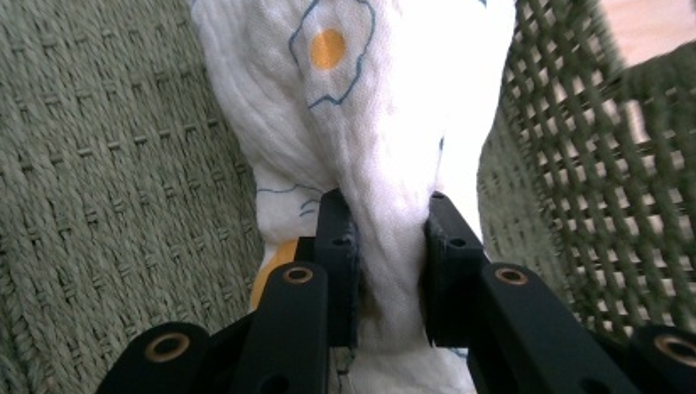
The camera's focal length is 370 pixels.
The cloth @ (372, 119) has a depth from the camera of 3.3 inches.
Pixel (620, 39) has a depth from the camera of 9.8 inches.
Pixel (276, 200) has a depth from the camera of 4.7 inches.
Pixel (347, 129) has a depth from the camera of 3.4 inches.
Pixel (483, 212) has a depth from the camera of 7.9 inches.
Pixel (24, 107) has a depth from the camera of 5.9 inches.
